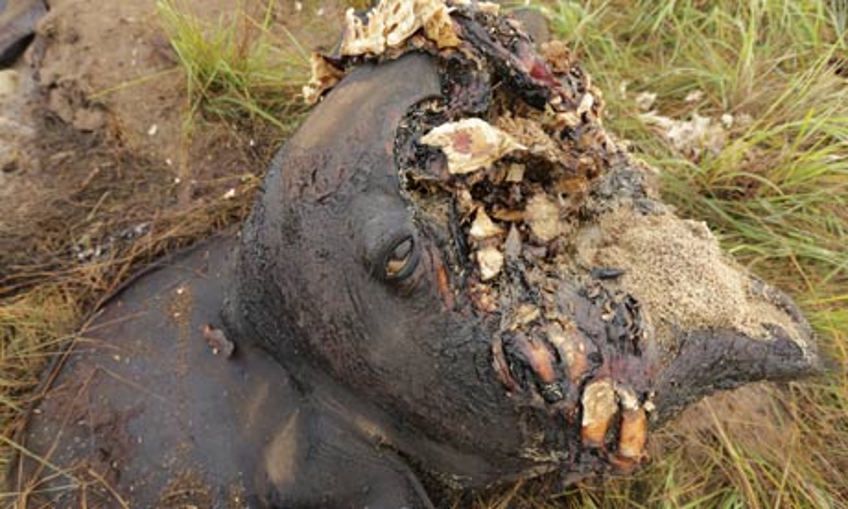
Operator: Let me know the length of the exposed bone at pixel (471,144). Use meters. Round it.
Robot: 0.2 meters.
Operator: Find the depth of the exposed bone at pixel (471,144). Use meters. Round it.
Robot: 2.0 meters.
